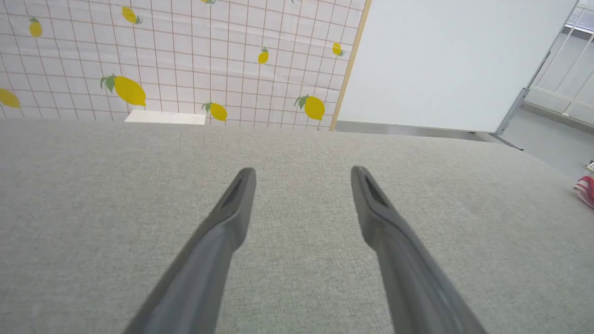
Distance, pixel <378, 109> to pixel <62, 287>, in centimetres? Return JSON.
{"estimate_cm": 119.3}
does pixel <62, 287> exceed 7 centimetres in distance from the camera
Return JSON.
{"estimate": true}
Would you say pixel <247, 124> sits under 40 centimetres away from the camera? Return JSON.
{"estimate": false}
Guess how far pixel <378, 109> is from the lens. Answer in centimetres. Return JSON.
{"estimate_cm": 115.0}
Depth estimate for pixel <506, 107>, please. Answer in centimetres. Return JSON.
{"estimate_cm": 134.8}
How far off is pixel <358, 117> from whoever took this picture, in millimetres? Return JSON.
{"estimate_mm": 1149}
